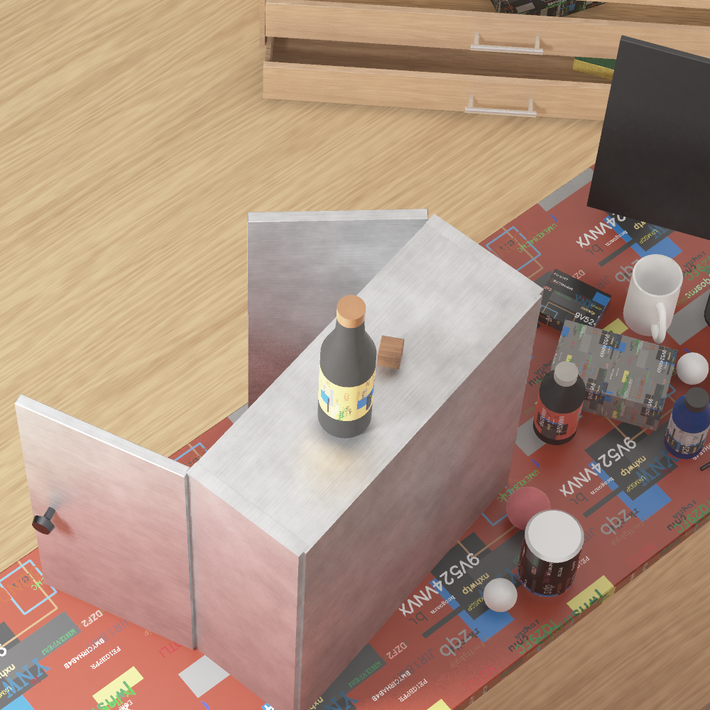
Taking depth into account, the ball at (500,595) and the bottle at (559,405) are 0.26 metres apart.
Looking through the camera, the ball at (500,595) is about 3.26 metres away.
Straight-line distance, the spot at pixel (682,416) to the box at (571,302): 0.25 metres.
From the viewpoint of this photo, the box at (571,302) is 3.49 metres away.
